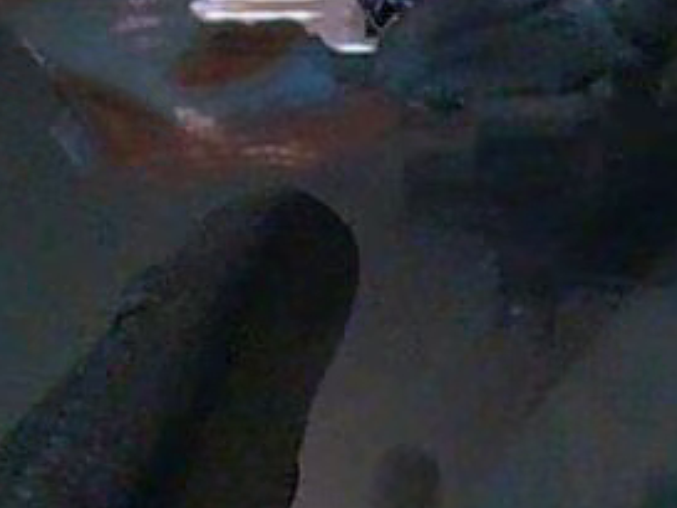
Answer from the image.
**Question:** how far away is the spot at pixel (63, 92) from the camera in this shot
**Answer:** around 22.1 centimetres

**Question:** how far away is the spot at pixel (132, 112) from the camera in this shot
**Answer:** around 21.8 centimetres

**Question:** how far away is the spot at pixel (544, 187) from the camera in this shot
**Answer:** around 20.2 centimetres

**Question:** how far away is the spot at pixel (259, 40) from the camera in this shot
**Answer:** around 22.0 centimetres

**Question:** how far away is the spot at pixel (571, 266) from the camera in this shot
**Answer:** around 19.6 centimetres

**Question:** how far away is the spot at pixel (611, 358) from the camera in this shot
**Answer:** around 19.0 centimetres

